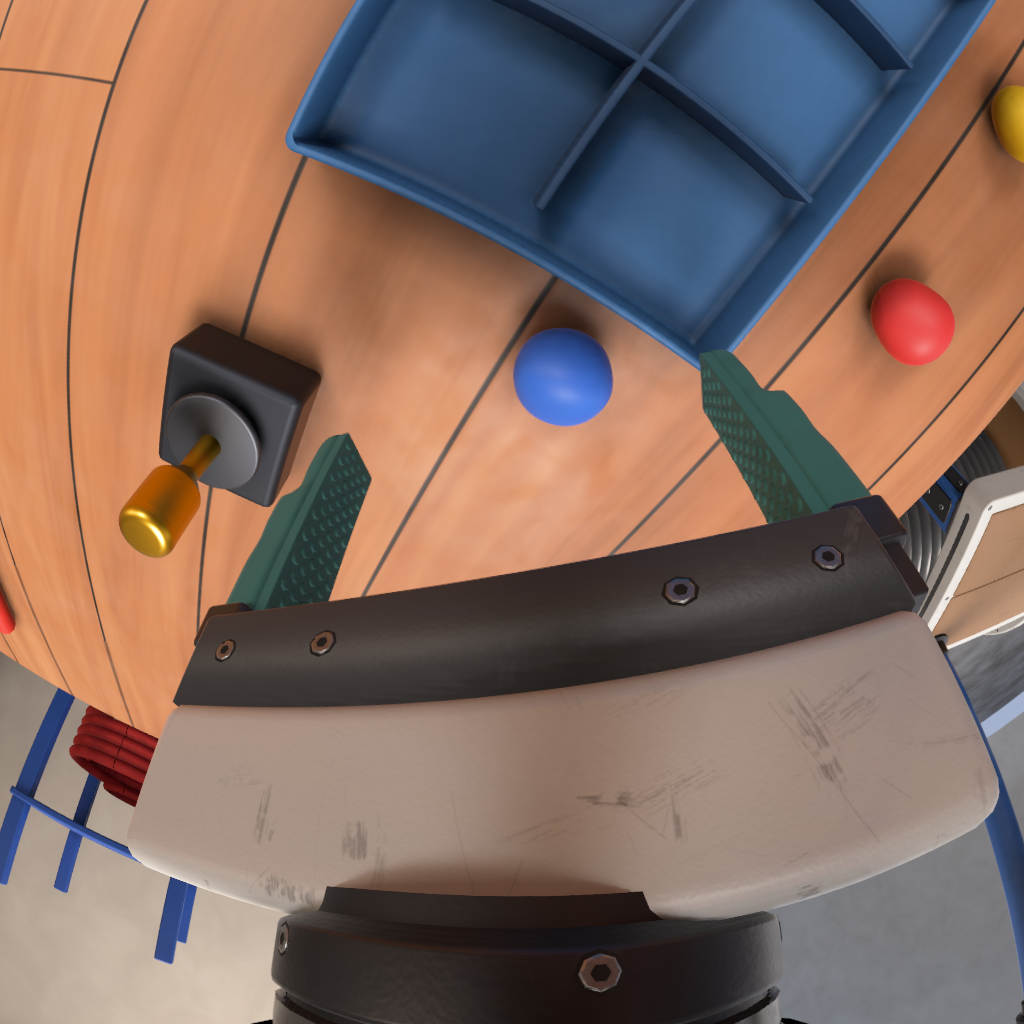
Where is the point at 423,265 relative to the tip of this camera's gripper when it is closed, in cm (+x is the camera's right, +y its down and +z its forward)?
(-3.5, -5.8, 0.9)

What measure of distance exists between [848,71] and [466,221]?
15.3 cm

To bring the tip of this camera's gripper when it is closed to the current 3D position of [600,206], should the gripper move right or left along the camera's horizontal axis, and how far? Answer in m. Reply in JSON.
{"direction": "right", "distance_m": 0.026}

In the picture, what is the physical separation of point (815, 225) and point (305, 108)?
0.537ft

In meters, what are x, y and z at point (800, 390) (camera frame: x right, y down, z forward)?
(0.126, -0.053, 0.187)

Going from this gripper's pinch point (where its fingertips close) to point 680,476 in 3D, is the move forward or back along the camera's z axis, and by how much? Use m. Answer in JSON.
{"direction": "forward", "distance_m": 0.068}

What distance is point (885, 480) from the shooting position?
8.52 inches

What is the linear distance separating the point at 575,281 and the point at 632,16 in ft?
0.32

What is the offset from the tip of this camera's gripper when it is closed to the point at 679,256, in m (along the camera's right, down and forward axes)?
(0.055, -0.060, 0.001)

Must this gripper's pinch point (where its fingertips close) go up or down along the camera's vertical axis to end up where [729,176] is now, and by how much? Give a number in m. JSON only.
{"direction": "up", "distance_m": 0.085}

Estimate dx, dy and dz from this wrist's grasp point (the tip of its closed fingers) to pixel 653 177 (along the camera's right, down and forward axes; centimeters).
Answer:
(4.3, -8.1, -1.6)

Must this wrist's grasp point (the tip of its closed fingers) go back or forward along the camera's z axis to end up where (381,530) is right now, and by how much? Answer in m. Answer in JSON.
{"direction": "forward", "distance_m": 0.091}

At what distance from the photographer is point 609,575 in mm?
64

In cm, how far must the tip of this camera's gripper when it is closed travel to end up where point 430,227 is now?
7.6

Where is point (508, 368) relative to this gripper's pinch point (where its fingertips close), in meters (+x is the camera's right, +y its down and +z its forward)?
(-0.005, -0.026, 0.036)

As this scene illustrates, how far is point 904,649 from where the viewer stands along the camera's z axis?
0.137 ft

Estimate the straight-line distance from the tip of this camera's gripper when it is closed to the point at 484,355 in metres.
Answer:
0.05

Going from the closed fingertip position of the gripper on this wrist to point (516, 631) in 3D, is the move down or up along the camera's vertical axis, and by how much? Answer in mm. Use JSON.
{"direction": "down", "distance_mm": 44}

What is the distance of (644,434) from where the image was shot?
0.20 m

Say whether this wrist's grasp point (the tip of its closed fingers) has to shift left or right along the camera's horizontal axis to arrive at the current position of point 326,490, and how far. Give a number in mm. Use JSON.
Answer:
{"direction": "left", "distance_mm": 56}
